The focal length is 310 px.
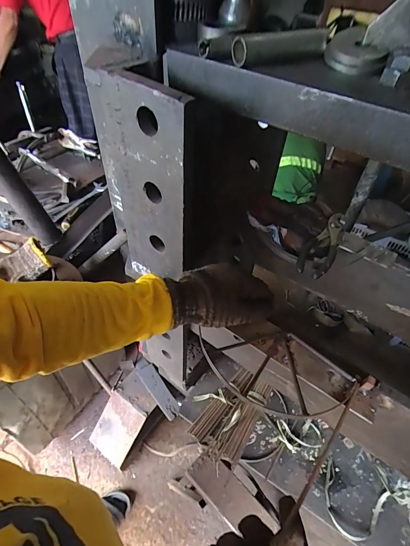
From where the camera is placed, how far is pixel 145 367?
44.68 inches

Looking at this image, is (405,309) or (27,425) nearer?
(405,309)

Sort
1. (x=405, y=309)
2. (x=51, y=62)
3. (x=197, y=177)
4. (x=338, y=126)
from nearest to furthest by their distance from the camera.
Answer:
(x=338, y=126), (x=197, y=177), (x=405, y=309), (x=51, y=62)

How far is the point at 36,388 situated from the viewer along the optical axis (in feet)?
3.127

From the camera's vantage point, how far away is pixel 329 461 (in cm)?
84.4

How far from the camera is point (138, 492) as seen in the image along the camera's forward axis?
1.111m

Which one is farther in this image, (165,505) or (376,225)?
(376,225)

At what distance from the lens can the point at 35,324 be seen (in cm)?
31.1

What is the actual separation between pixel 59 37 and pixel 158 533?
1.994 m

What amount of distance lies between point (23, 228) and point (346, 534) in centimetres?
109.2

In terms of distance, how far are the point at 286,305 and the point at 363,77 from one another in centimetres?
142.8

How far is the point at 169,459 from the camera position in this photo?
3.859ft

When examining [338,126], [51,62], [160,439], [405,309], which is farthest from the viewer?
[51,62]

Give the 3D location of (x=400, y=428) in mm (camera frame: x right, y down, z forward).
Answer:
(269, 215, 430)

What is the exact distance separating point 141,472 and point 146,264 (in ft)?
3.175

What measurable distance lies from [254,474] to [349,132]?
852mm

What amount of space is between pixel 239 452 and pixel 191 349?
1.002 feet

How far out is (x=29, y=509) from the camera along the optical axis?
0.248 m

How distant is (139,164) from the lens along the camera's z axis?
0.401m

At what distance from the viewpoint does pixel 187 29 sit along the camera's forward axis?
400 millimetres

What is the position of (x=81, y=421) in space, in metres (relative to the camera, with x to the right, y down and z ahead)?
(-0.497, 0.598, 1.254)

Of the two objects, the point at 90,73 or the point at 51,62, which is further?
the point at 51,62

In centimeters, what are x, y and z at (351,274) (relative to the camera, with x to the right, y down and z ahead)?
(29.8, 0.2, 63.5)
